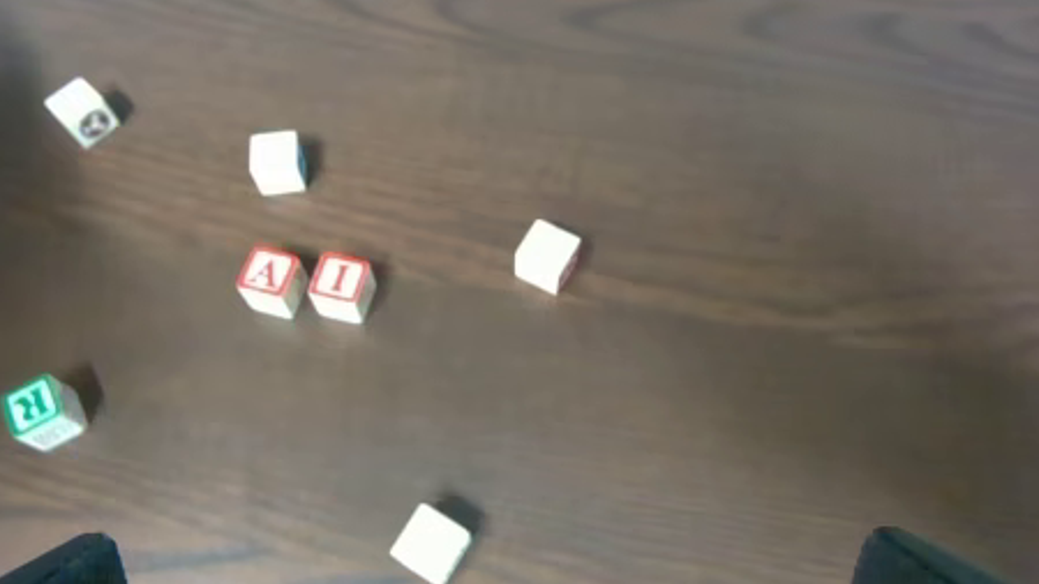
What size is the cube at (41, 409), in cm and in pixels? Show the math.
True size ≈ 3.9 cm
Edges: (29, 384), (59, 444)
Apparent size = √((59 - 29)² + (444 - 384)²) = 67 px
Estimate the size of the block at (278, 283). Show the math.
True size ≈ 4.0 cm
Edges: (240, 271), (303, 292)
Apparent size = √((303 - 240)² + (292 - 271)²) = 66 px
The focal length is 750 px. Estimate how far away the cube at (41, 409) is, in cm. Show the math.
Distance from the camera = focal length · true size / apparent size = 750 · 3.9 / 67 = 43.7 cm
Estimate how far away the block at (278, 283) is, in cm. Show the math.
Distance from the camera = focal length · true size / apparent size = 750 · 4.0 / 66 = 45.5 cm
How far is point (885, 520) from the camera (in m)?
0.411
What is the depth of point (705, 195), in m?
0.505
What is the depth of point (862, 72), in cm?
54.5
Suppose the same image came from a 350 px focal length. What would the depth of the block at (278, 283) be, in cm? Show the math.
Distance from the camera = focal length · true size / apparent size = 350 · 4.0 / 66 = 21.2 cm
